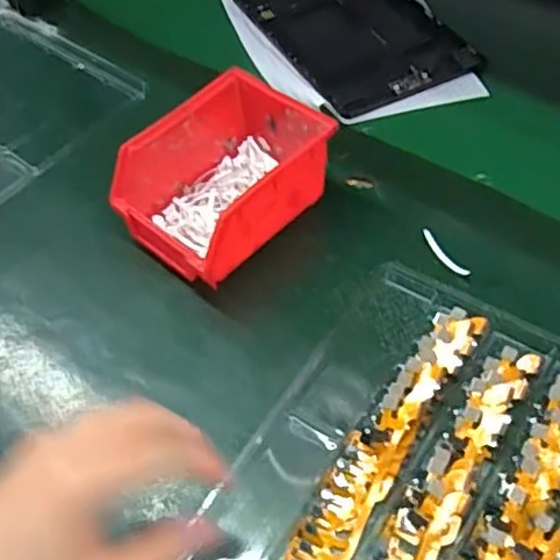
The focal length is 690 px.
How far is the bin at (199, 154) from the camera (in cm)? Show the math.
Edge pixels: (153, 257), (323, 112)
Physical span ≈ 16.6 cm
Span in pixels = √((323 − 153)² + (257 − 112)²) = 223 px
Distance = focal length × physical span / span in pixels = 690 × 16.6 / 223 = 51.4 cm
